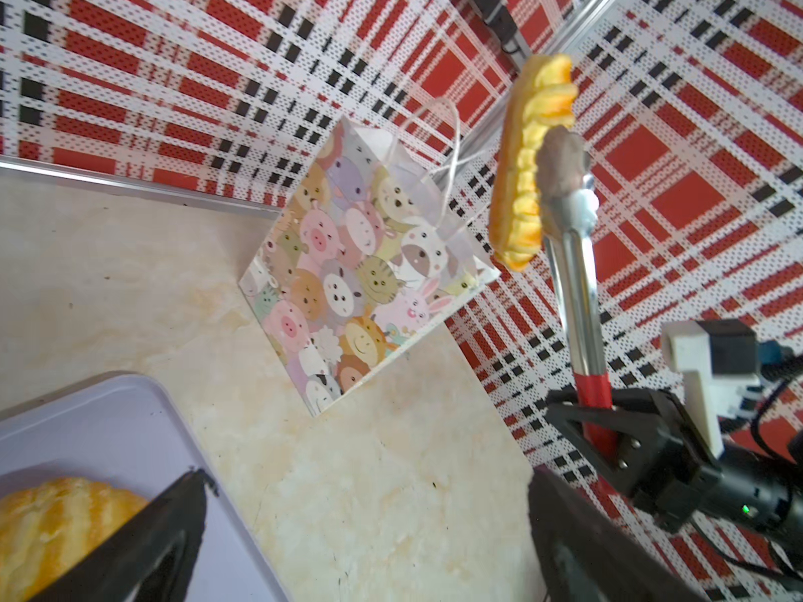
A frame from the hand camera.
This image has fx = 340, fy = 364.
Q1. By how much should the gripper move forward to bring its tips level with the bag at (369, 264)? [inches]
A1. 10.4 in.

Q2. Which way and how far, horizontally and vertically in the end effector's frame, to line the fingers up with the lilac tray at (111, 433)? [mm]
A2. Left by 224 mm / down by 147 mm.

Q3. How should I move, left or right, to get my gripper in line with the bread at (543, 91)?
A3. Right.

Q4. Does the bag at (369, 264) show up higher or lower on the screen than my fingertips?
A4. Higher.

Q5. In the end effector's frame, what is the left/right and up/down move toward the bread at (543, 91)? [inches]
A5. Right by 4.9 in / up by 4.0 in.

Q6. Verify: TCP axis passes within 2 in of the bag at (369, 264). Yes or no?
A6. Yes.

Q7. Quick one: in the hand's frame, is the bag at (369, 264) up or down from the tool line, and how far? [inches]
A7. Down by 1.6 in.

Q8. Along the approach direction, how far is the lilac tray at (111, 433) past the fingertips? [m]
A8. 0.158 m.

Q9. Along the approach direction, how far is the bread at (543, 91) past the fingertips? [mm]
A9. 205 mm.

